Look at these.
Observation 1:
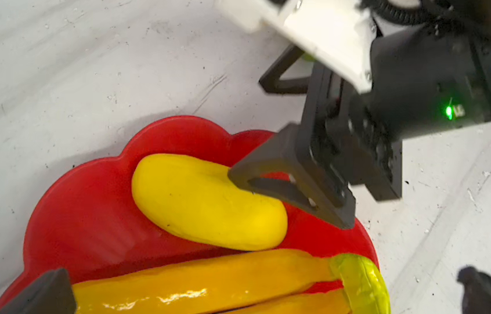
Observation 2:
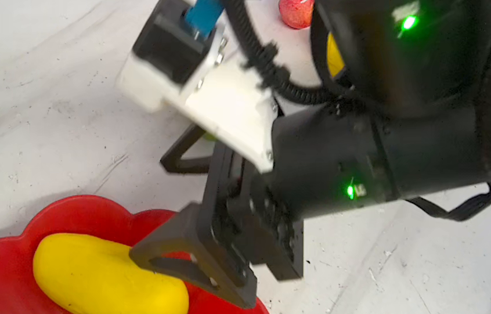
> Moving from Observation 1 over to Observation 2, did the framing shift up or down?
Up
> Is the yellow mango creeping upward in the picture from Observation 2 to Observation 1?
Yes
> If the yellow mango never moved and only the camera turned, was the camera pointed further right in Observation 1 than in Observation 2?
No
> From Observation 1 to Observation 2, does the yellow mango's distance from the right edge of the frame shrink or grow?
Grow
